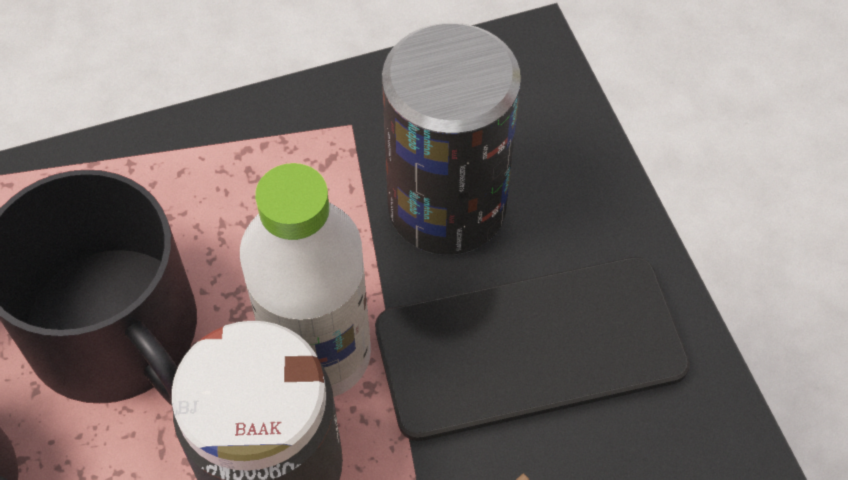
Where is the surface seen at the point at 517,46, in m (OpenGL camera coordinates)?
(0.057, 0.118, -0.741)

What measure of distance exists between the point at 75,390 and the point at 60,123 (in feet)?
3.037

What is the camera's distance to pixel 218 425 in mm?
511

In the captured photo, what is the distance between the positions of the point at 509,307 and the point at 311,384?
15.4 centimetres

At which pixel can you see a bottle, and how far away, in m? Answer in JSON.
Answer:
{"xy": [309, 270], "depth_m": 0.522}

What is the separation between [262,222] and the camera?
510mm

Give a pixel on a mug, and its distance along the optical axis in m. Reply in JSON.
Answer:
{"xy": [89, 277], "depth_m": 0.654}

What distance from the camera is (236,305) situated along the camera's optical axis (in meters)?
0.650

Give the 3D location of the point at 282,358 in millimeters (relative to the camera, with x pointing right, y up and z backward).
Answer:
(-61, -51, -527)

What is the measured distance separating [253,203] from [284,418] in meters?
0.199

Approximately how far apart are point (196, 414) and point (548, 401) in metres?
0.187

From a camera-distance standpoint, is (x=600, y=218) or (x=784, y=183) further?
(x=784, y=183)

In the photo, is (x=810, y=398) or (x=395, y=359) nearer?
(x=395, y=359)

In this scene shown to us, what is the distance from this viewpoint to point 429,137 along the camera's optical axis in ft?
1.869

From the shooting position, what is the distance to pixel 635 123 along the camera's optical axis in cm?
147.0

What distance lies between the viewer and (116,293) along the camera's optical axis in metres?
0.649

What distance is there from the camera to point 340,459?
0.586 metres

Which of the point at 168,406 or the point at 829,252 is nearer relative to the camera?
the point at 168,406

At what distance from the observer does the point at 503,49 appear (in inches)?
22.97
